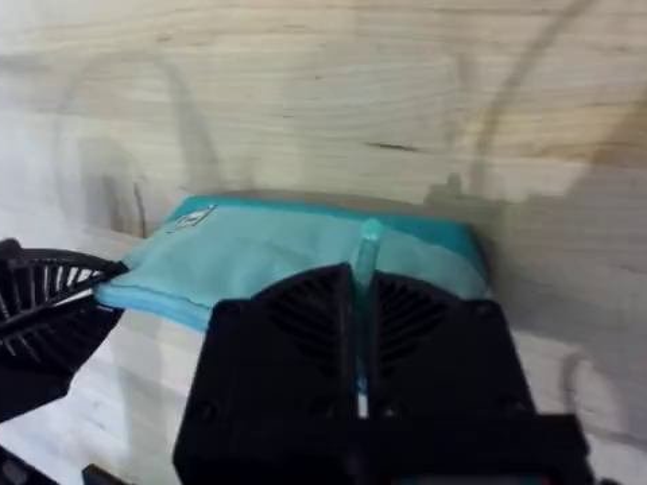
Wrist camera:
Query: Report the depth value at the surface at (367, 208).
(A) 27.9 cm
(B) 16.7 cm
Result: A
Query: What is the depth value of the surface at (163, 439)?
(A) 128.5 cm
(B) 77.8 cm
(C) 47.1 cm
Result: C
Query: The surface at (138, 165) is it farther from camera than the surface at (576, 278)?
(A) No
(B) Yes
Result: B
